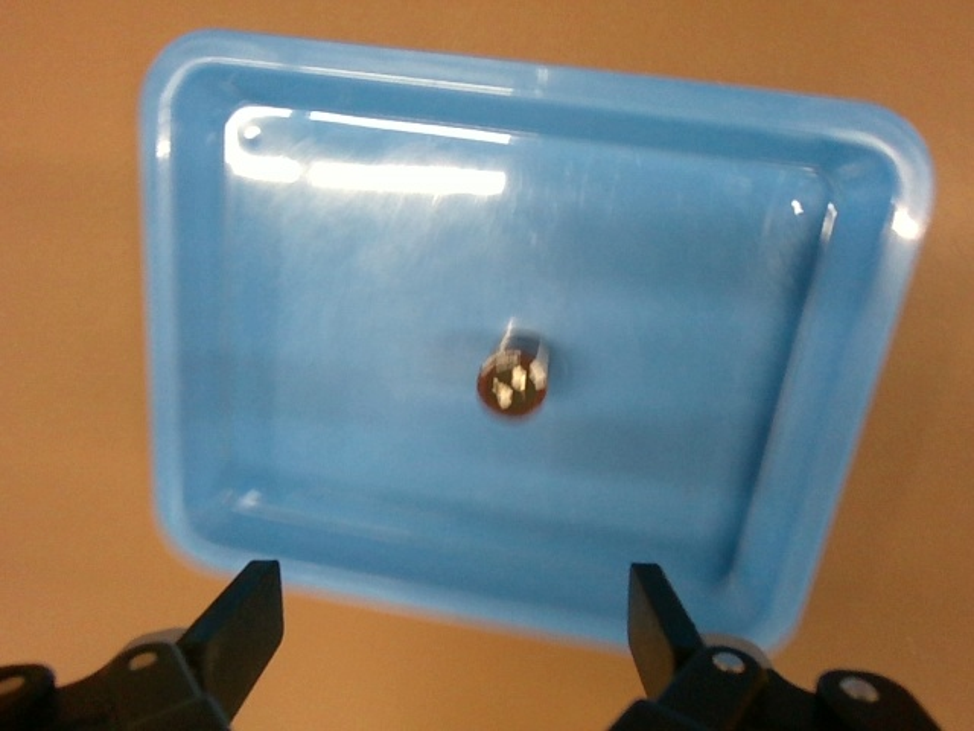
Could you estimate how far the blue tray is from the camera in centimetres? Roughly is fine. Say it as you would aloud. twenty-eight centimetres
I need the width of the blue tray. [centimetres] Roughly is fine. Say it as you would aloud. thirty-three centimetres
